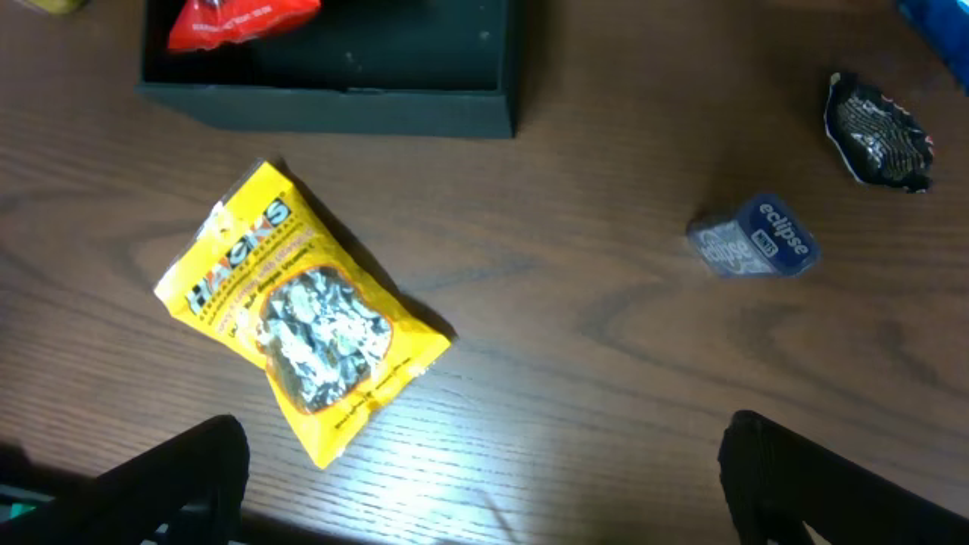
**Question:** From the wrist camera's view, if the gripper slides right, is it moving away from or toward the yellow crinkled foil snack packet near (264, 285)?
**Answer:** away from

**Question:** Should a planner that only sees the right half of the picture be able to grasp the yellow crinkled foil snack packet near (264, 285)?
**Answer:** no

